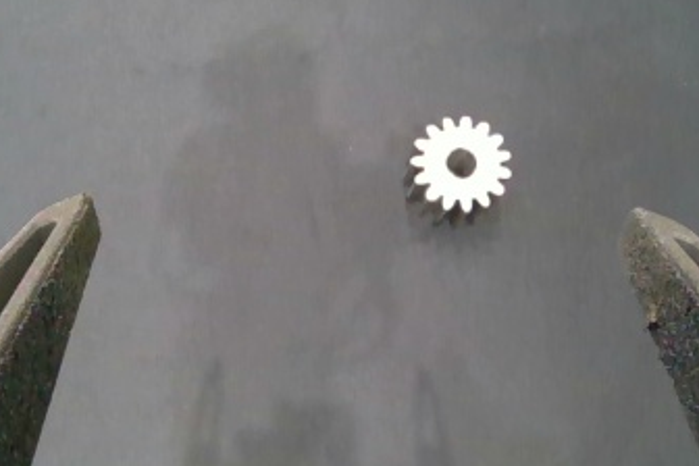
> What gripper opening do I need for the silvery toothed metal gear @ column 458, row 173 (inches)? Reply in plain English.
Somewhere near 1.9 in.
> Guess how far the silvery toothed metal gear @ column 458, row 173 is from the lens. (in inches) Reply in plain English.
I'd say 14.0 in.
